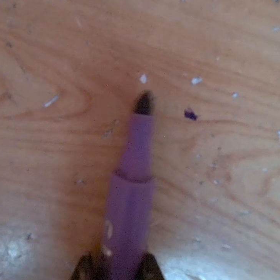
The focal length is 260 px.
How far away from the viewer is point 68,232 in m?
0.096

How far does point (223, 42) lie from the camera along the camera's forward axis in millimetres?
92

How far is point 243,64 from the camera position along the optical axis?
3.72 inches

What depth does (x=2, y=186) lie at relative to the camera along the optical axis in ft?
0.296

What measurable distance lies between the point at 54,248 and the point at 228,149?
7.3 cm

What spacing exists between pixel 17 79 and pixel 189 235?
82 millimetres

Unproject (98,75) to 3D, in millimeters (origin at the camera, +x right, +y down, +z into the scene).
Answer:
(-15, -21, 88)

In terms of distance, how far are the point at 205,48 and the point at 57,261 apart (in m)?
0.090

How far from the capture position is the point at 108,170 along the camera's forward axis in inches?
3.70

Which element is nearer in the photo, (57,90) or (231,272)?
(57,90)

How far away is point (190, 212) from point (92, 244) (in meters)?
0.038

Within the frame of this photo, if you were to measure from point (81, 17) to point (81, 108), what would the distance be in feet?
0.096

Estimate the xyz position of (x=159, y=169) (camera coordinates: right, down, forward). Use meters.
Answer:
(0.007, 0.010, 0.097)

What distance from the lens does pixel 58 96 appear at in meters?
0.088

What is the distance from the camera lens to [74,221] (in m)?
0.096

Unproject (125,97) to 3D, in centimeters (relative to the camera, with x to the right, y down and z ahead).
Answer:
(-0.6, -1.4, 9.1)

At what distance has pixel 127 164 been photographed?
0.091m

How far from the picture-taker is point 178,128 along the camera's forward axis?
3.74 inches

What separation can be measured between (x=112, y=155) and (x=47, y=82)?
0.034 m

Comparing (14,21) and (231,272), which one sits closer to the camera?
(14,21)
